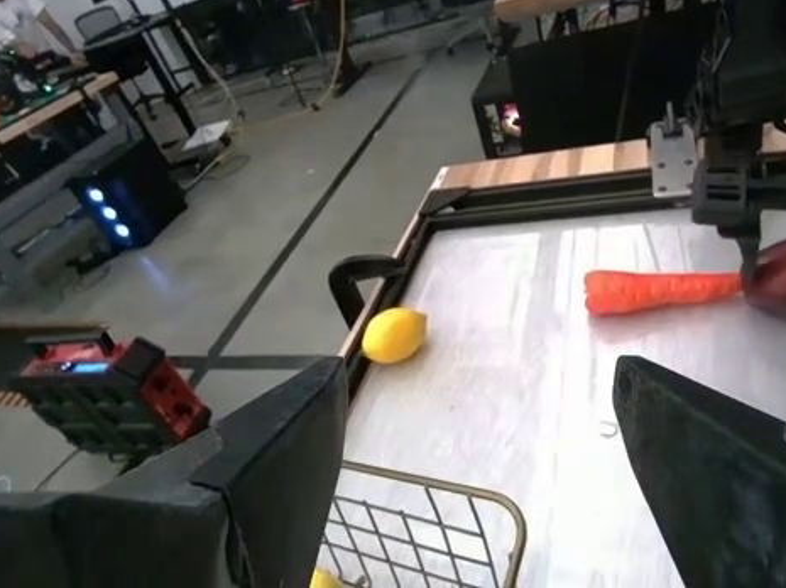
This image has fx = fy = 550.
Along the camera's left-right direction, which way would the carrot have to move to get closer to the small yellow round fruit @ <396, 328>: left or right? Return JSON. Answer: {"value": "left"}
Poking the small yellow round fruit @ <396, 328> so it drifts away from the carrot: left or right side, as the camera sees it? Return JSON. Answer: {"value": "right"}
